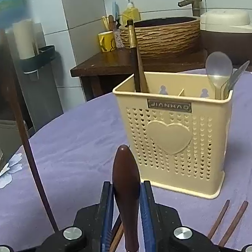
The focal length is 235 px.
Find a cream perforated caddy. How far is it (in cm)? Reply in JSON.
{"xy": [173, 136], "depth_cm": 27.8}
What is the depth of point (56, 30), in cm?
103.4
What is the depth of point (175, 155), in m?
0.297
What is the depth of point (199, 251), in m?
0.065
